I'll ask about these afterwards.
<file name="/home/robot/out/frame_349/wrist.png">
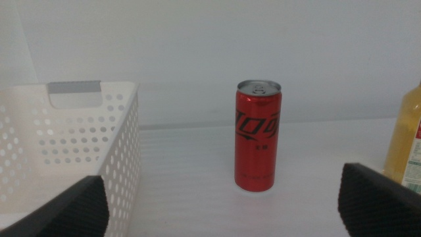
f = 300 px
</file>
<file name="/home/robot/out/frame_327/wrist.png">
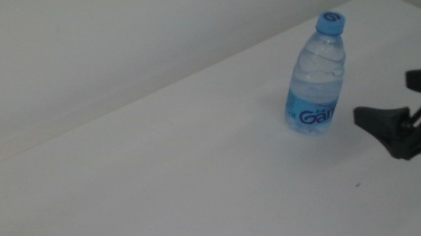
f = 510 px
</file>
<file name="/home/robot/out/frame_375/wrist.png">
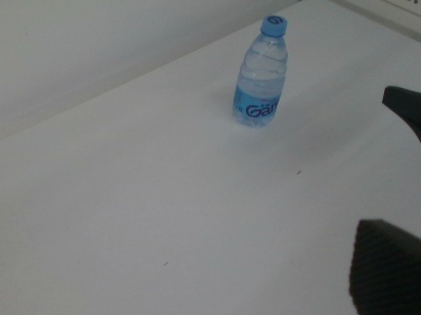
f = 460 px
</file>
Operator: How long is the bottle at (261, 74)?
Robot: approx. 15.5 centimeters
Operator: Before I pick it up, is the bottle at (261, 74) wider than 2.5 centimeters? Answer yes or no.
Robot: yes
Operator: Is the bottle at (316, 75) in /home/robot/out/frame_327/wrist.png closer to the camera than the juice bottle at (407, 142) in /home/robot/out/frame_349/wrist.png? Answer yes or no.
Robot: no
